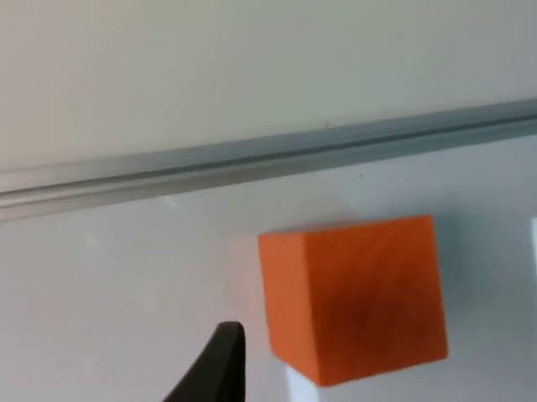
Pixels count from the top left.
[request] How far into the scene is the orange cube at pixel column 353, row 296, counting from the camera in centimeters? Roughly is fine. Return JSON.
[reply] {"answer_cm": 17}
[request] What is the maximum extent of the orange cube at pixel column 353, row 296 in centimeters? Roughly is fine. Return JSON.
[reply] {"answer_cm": 7}
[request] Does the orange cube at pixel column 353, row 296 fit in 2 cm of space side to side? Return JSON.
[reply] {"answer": false}
